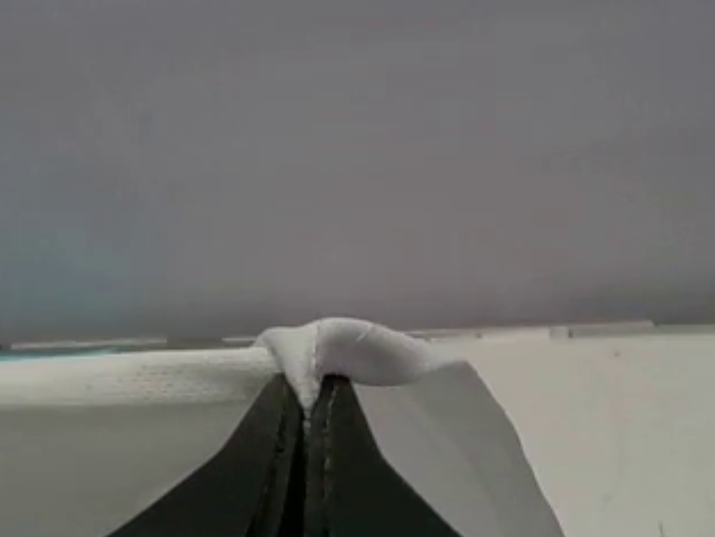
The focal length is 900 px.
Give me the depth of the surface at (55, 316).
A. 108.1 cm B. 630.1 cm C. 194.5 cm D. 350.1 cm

A.

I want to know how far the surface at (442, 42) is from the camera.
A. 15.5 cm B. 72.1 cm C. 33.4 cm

B.

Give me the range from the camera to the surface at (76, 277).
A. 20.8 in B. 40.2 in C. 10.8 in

B.

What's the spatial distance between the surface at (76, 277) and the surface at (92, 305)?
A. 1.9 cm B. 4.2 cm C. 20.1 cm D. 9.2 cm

B.

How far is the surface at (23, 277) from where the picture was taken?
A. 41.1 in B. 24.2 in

A.

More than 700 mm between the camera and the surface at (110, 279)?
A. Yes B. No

A.

